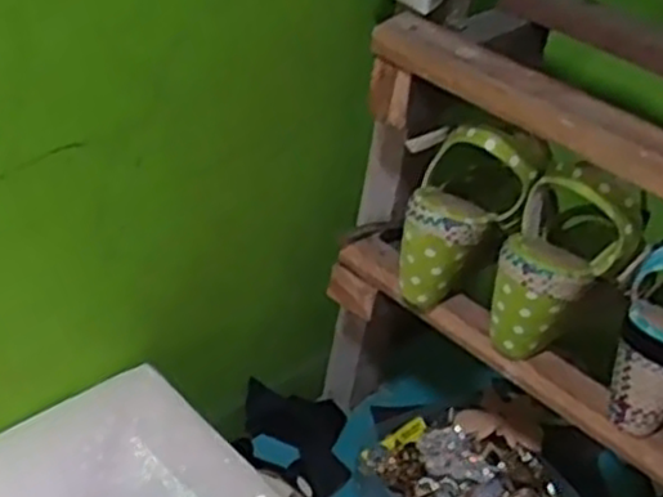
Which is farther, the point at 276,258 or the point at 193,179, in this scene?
the point at 276,258

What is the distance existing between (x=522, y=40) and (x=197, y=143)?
0.302m

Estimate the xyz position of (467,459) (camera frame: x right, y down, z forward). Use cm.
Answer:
(12.1, 18.9, 81.7)

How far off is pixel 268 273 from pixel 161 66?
27.7 centimetres

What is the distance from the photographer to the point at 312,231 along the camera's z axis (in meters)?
0.876

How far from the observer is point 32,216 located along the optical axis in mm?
612

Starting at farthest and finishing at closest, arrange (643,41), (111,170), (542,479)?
(542,479), (643,41), (111,170)

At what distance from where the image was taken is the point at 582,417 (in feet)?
2.175

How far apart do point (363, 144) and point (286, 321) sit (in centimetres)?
20.2

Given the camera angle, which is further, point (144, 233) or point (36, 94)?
point (144, 233)

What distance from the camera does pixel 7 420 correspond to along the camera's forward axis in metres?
0.684

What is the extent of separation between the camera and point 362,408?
3.154ft

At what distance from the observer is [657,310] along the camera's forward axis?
24.38 inches

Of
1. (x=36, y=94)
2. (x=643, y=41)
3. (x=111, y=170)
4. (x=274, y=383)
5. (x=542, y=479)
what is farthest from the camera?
(x=274, y=383)

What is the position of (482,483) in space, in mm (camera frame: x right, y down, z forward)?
(133, 209, 811)

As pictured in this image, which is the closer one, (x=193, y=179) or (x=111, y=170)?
(x=111, y=170)

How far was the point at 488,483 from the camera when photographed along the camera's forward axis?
81.1 centimetres

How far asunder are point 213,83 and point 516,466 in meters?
0.448

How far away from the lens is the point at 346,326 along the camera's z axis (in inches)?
35.77

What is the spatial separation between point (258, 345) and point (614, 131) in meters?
0.444

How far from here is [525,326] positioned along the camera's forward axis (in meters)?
0.658

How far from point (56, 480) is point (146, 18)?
0.343 m

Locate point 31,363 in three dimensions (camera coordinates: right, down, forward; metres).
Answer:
(-0.232, 0.089, 0.682)
